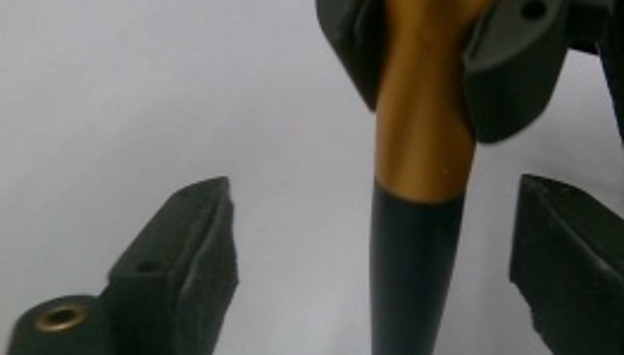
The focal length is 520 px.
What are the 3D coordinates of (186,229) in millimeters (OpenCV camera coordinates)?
(-19, 8, 80)

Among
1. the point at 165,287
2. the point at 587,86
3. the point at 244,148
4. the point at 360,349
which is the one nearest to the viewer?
the point at 165,287

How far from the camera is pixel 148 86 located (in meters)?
0.327

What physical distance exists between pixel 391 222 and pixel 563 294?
30 millimetres

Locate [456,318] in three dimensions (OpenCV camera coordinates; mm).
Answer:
(62, 60, 219)

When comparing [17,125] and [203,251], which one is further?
[17,125]

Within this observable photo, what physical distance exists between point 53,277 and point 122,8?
10.21 inches

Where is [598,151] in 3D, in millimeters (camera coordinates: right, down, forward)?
(184, -17, 324)

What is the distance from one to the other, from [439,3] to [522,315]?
0.189m

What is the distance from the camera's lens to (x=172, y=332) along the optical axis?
68 mm

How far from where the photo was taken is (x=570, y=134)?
0.335 metres

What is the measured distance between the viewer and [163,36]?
376 mm

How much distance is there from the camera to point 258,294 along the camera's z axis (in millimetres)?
218

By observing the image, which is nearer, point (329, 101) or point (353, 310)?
point (353, 310)

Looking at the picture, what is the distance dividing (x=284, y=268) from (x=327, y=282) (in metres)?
0.020

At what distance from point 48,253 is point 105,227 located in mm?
26

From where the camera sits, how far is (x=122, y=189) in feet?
0.840

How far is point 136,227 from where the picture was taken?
0.239 meters

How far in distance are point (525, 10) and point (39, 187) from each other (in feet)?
0.800

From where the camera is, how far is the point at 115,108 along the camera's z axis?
306 mm

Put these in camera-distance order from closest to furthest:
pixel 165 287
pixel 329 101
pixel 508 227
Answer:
pixel 165 287, pixel 508 227, pixel 329 101

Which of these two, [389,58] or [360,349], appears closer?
[389,58]

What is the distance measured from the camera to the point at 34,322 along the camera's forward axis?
0.214 feet
